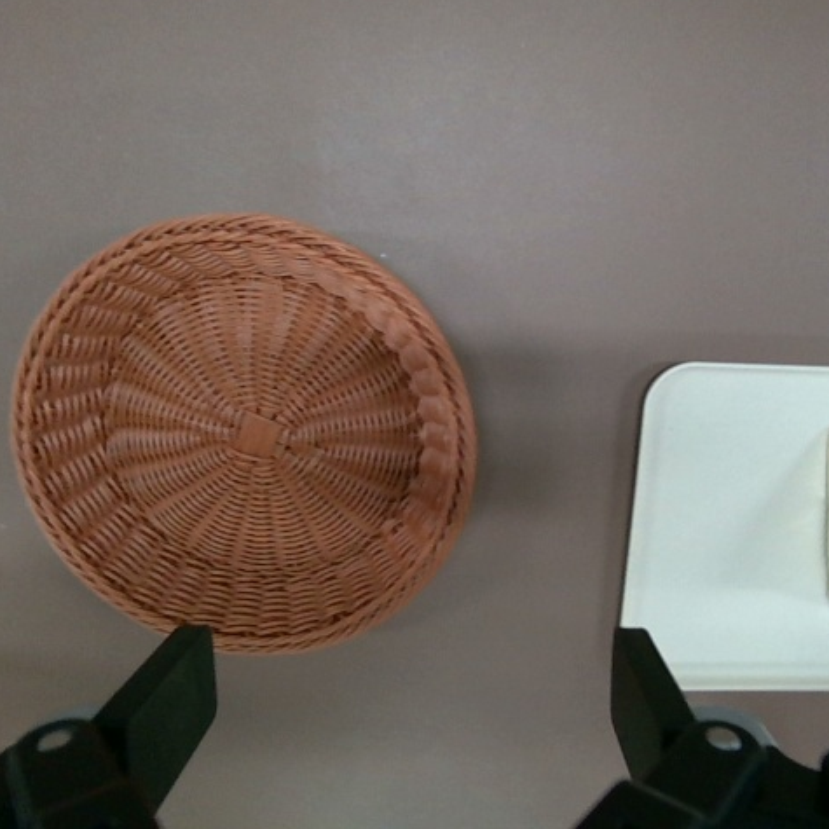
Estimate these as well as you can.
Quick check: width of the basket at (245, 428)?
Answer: 289 mm
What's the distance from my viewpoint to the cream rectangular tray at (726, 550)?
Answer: 521 mm
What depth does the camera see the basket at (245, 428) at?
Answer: 469 mm
